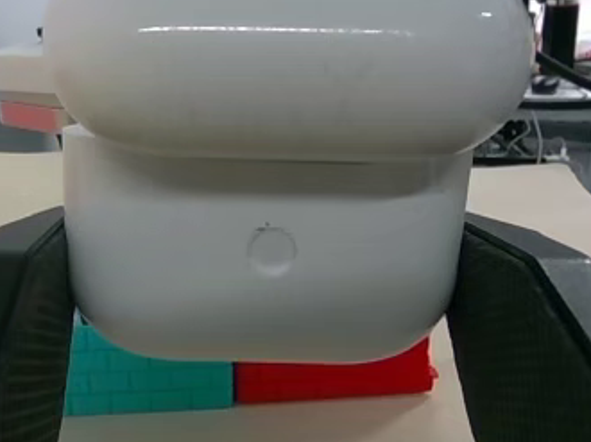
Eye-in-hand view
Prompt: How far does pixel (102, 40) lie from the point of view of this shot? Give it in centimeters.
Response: 7.2 centimeters

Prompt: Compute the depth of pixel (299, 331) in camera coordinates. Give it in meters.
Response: 0.089 meters

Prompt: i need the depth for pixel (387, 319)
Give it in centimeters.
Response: 8.9 centimeters

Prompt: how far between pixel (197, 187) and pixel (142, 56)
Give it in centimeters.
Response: 1.8 centimeters

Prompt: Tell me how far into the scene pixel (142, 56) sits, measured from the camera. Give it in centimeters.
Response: 7.2 centimeters

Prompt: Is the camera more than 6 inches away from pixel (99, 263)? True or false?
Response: false

